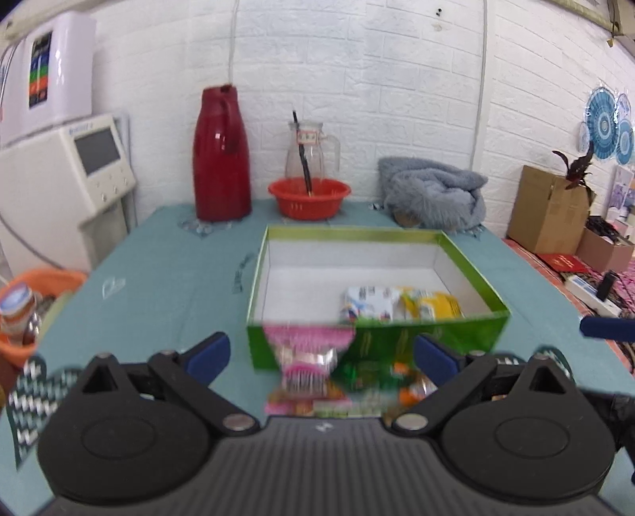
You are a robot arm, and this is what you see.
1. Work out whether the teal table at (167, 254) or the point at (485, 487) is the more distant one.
The teal table at (167, 254)
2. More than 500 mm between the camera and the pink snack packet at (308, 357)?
No
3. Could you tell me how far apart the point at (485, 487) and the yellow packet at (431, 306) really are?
309 mm
